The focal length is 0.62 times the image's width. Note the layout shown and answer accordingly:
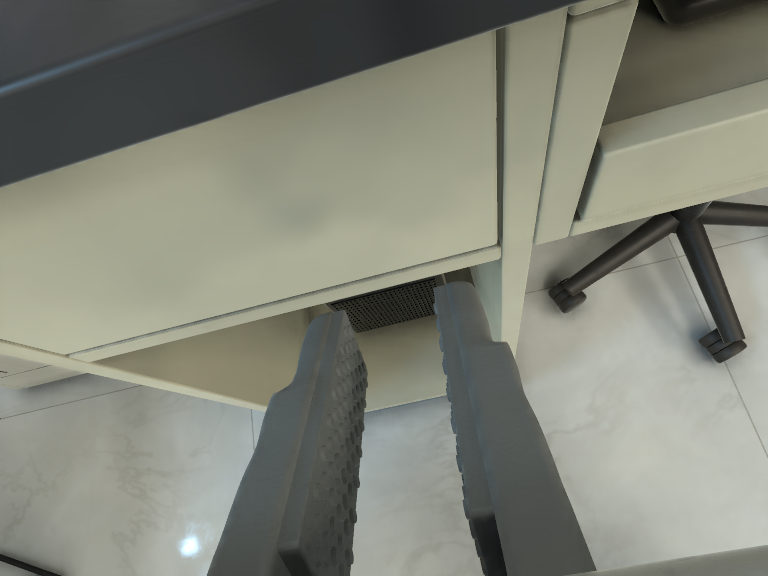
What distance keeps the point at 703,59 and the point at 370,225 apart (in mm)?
180

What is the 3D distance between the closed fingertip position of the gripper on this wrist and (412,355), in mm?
610

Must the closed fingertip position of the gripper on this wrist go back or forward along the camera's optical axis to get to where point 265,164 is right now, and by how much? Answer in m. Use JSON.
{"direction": "forward", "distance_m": 0.021}

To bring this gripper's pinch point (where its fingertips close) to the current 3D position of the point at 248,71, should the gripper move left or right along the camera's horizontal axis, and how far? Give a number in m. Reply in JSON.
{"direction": "left", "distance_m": 0.033}

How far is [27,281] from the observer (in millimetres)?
212

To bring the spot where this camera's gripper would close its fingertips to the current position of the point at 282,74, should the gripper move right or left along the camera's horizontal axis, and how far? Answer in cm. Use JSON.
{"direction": "left", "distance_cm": 2.6}

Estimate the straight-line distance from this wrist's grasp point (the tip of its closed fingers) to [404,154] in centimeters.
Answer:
6.2

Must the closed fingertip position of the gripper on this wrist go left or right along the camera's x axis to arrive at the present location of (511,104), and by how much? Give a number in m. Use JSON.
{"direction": "right", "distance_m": 0.038}

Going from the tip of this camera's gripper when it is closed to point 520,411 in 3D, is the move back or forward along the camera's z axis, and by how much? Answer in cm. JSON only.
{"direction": "back", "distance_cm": 6.9}

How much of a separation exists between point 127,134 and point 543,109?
0.427 ft

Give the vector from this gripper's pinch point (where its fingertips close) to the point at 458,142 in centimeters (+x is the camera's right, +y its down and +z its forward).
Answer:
(2.3, -5.9, 2.9)

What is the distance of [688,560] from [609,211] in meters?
0.230

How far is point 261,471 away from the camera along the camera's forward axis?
0.268ft

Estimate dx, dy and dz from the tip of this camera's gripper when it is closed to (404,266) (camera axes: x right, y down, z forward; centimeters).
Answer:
(0.7, -1.8, 12.1)

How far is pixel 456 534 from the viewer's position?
75.5 cm

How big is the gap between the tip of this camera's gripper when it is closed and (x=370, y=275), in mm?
126

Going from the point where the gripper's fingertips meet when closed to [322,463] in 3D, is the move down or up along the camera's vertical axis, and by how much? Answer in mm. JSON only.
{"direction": "down", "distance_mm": 25}

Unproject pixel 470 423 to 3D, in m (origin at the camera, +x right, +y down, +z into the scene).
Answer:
(0.014, 0.022, 0.079)

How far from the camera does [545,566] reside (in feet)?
0.179

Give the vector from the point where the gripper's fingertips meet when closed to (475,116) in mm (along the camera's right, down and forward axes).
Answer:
(27, -64, 18)
